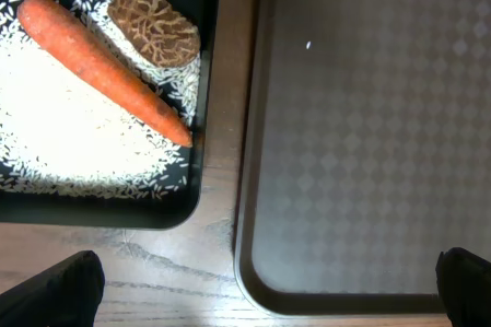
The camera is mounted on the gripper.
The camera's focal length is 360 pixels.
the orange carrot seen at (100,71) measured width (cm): 2.4
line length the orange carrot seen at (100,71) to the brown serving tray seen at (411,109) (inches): 9.4
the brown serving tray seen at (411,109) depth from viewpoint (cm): 29.8
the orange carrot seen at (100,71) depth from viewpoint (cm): 23.0
